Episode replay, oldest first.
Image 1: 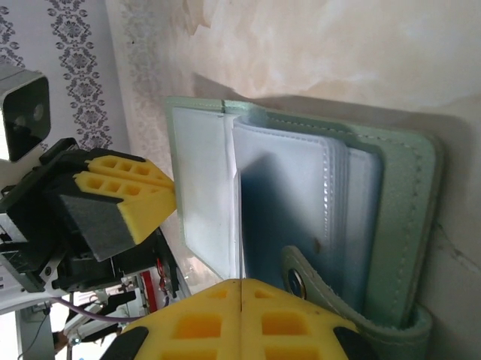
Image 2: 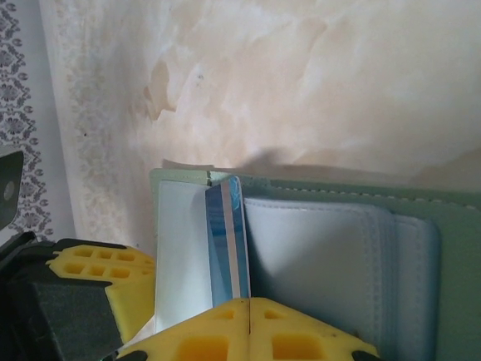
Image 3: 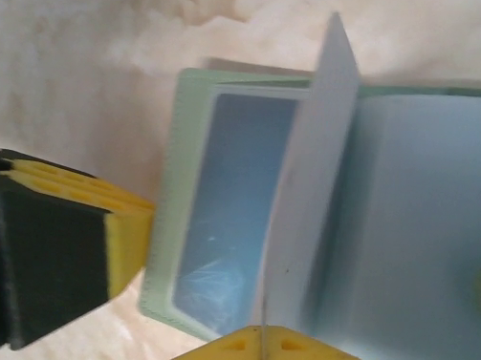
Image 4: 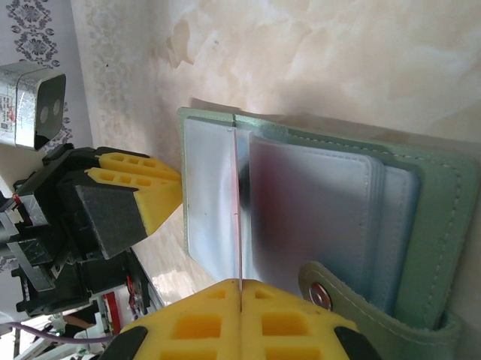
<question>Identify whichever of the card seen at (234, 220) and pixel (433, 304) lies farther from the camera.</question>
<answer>Measured from the camera, the farther of the card seen at (234, 220) and pixel (433, 304) is the card seen at (234, 220).</answer>
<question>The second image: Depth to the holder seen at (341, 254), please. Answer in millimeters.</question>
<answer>As far as I can tell, the holder seen at (341, 254) is 76 mm from the camera.</answer>
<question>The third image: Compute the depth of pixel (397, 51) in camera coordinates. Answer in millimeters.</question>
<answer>As far as I can tell, pixel (397, 51) is 121 mm from the camera.</answer>
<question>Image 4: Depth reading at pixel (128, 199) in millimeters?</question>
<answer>The range from the camera to pixel (128, 199) is 187 mm.</answer>
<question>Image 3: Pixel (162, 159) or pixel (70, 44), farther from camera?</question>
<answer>Between pixel (162, 159) and pixel (70, 44), the one lying at greater depth is pixel (70, 44).</answer>
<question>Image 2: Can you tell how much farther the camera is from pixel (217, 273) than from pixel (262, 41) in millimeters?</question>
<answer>The camera's distance to pixel (217, 273) is greater than its distance to pixel (262, 41) by 20 mm.</answer>
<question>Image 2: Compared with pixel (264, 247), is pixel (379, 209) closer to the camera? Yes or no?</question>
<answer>Yes.</answer>
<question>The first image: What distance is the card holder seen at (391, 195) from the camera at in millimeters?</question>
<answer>The card holder seen at (391, 195) has a depth from the camera of 67 mm.</answer>
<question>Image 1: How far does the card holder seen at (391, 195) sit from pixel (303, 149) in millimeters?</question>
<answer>Taking depth into account, pixel (303, 149) and the card holder seen at (391, 195) are 27 mm apart.</answer>
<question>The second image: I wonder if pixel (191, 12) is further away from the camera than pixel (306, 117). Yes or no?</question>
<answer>Yes.</answer>
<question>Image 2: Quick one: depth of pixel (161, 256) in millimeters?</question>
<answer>Measured from the camera, pixel (161, 256) is 176 mm away.</answer>
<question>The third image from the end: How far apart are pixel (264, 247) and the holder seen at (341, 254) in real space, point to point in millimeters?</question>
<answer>The direct distance between pixel (264, 247) and the holder seen at (341, 254) works out to 27 mm.</answer>
